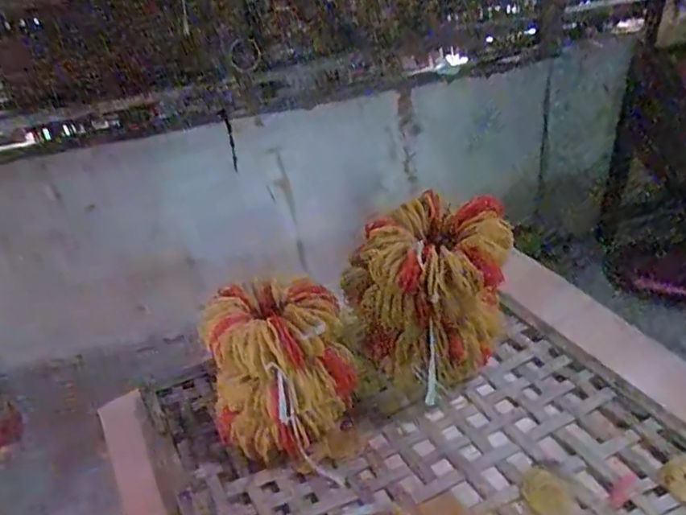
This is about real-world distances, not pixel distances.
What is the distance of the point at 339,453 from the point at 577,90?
4.904ft

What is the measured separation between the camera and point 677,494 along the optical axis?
2.152ft

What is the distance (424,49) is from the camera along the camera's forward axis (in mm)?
1608

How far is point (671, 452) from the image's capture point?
701 mm

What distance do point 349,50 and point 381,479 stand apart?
1117 millimetres

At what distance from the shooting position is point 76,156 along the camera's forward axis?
1.42 metres

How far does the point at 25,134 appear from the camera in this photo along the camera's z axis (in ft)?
4.69

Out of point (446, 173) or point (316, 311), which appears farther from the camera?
point (446, 173)

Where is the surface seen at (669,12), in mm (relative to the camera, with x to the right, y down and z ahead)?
(868, -652, 1542)

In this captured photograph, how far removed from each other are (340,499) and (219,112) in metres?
0.97

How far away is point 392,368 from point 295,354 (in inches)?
6.91

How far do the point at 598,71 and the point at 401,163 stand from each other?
0.67m

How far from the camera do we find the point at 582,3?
5.320ft

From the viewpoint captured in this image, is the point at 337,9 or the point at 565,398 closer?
the point at 565,398

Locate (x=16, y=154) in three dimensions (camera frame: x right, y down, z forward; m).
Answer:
(-0.780, -0.245, 1.385)

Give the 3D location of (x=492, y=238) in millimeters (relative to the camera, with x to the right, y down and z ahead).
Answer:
(173, -22, 671)

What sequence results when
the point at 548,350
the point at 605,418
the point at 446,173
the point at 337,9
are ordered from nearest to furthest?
the point at 605,418 < the point at 548,350 < the point at 337,9 < the point at 446,173

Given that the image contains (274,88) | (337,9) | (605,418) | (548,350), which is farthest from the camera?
(274,88)

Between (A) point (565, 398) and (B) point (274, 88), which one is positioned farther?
(B) point (274, 88)

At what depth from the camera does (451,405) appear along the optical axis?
81.5 cm

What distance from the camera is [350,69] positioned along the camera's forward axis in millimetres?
1479

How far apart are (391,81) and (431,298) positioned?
1.04m

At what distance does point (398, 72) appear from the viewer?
1594mm
